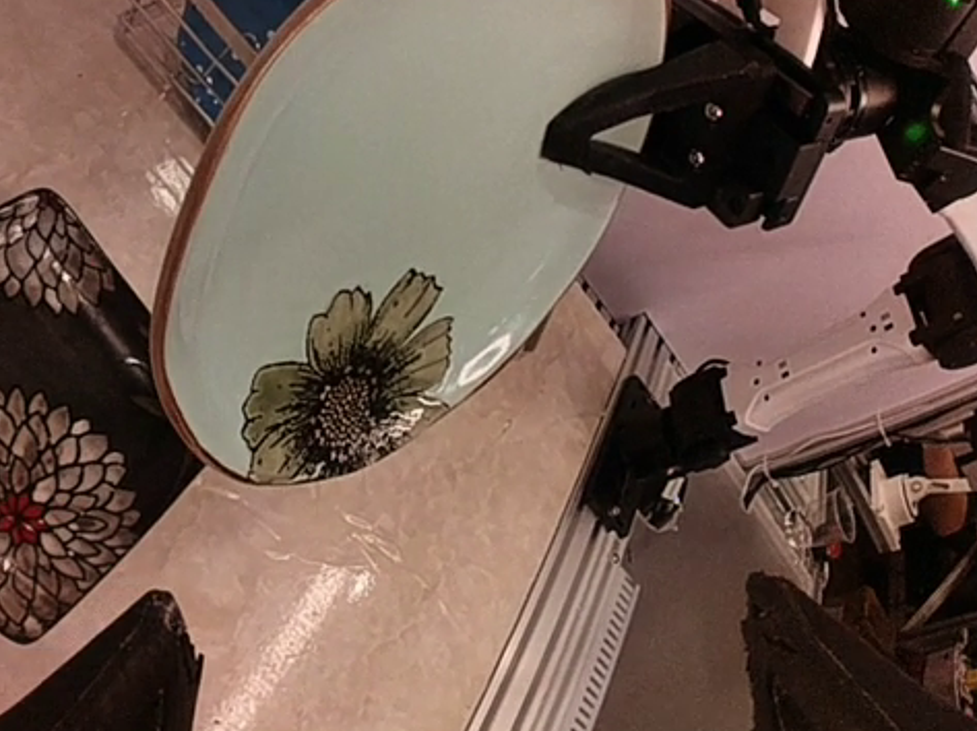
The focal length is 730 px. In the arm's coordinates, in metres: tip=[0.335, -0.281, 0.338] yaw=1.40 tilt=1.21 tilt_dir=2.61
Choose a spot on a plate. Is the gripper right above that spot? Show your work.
Plate: at (379, 236)
Going straight down, the gripper lands at: (31, 647)
Gap right in the picture ≈ 0.022 m
Gap up in the picture ≈ 0.113 m
Picture right, in the arm's axes = (cos(yaw), sin(yaw)) = (cos(1.40), sin(1.40)) = (0.170, 0.985)
Picture up, in the arm's axes = (-sin(yaw), cos(yaw)) = (-0.985, 0.170)
Move = gap right × picture right + gap up × picture up = 0.022 × (0.170, 0.985) + 0.113 × (-0.985, 0.170) = (-0.108, 0.041) m
Goal = tip + move = (0.335, -0.281) + (-0.108, 0.041) = (0.227, -0.240) m
Distance to move = √((-0.108)² + 0.041²) = 0.116 m
Lined up (within 0.02 m)? 0.116 ≥ 0.02, so no
